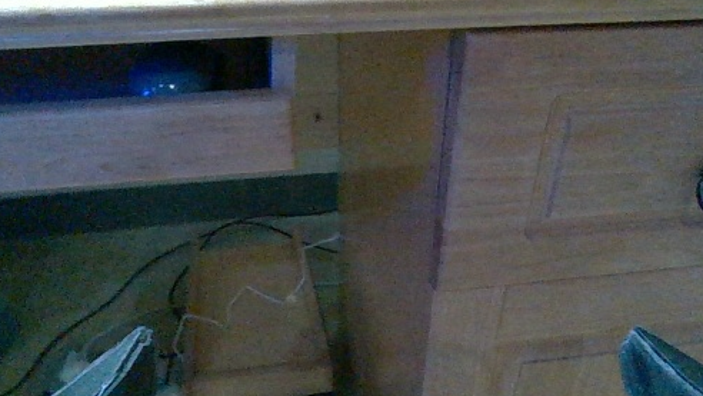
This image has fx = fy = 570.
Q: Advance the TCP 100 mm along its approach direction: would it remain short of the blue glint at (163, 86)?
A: Yes.
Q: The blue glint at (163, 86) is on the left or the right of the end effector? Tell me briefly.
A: Confirmed: left.
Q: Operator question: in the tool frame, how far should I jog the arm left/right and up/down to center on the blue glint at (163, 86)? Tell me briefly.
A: Shift 107 mm left and 24 mm down.
